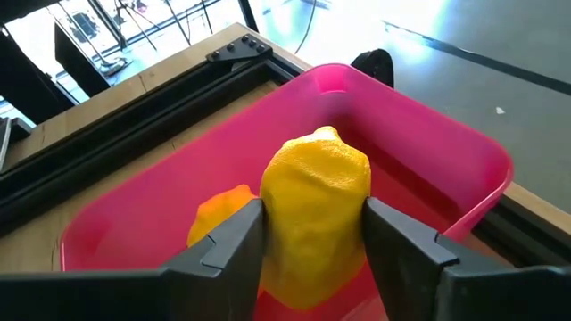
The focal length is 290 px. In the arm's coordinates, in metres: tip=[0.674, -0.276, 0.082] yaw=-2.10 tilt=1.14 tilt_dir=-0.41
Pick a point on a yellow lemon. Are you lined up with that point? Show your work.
Yellow lemon: pixel (318, 193)
Where the gripper would land, going straight down: (318, 210)
Offset right in the picture ≈ 0.002 m
Offset up in the picture ≈ -0.001 m
Picture right, in the arm's axes = (cos(yaw), sin(yaw)) = (cos(-2.10), sin(-2.10)) = (-0.505, -0.863)
Picture up, in the arm's axes = (-sin(yaw), cos(yaw)) = (0.863, -0.505)
Move = offset right · picture right + offset up · picture up = 0.002 · (-0.505, -0.863) + (-0.001) · (0.863, -0.505) = (-0.002, -0.001) m
Goal = tip + move = (0.674, -0.276) + (-0.002, -0.001) = (0.672, -0.277) m
Length of the move = √((-0.002)² + (-0.001)²) = 0.002 m
Lined up (within 0.02 m)? 0.002 < 0.02, so yes
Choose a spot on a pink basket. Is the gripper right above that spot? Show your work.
Pink basket: pixel (428, 142)
Where the gripper would land, going straight down: (318, 210)
Offset right in the picture ≈ 0.054 m
Offset up in the picture ≈ 0.046 m
Picture right, in the arm's axes = (cos(yaw), sin(yaw)) = (cos(-2.10), sin(-2.10)) = (-0.505, -0.863)
Picture up, in the arm's axes = (-sin(yaw), cos(yaw)) = (0.863, -0.505)
Move = offset right · picture right + offset up · picture up = 0.054 · (-0.505, -0.863) + 0.046 · (0.863, -0.505) = (0.012, -0.070) m
Goal = tip + move = (0.674, -0.276) + (0.012, -0.070) = (0.686, -0.346) m
Length of the move = √(0.012² + (-0.070)²) = 0.071 m
Lined up (within 0.02 m)? 0.071 ≥ 0.02, so no
